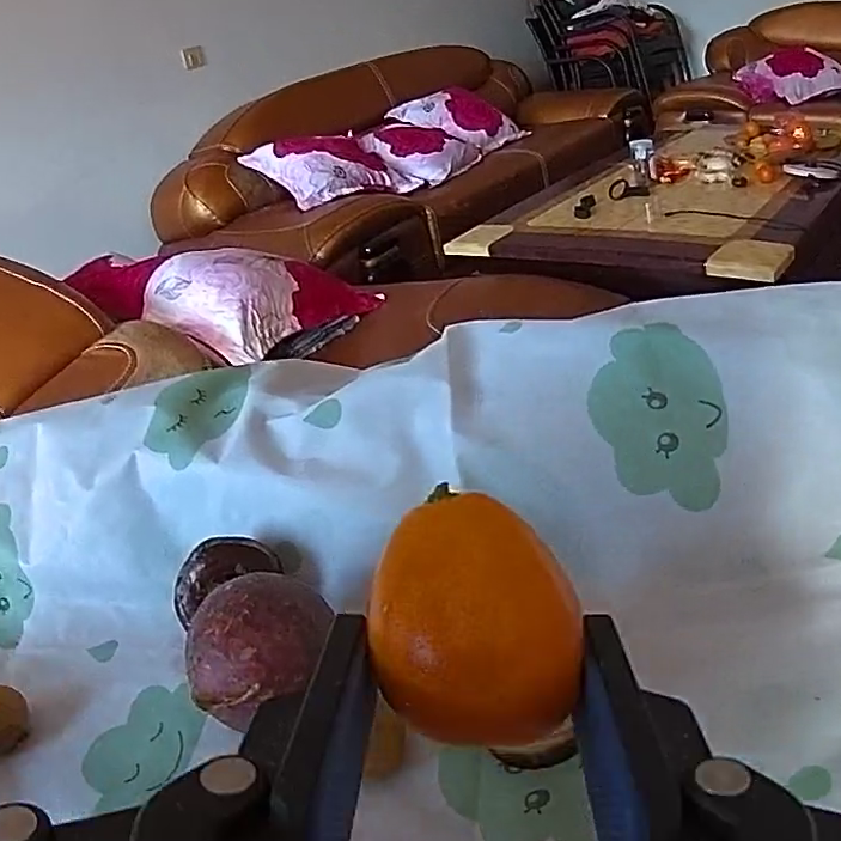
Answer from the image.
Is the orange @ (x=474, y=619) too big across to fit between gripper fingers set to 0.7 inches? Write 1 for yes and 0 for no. 1
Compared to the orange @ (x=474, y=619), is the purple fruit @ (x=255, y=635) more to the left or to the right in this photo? left
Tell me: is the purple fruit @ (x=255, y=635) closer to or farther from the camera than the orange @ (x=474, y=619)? farther
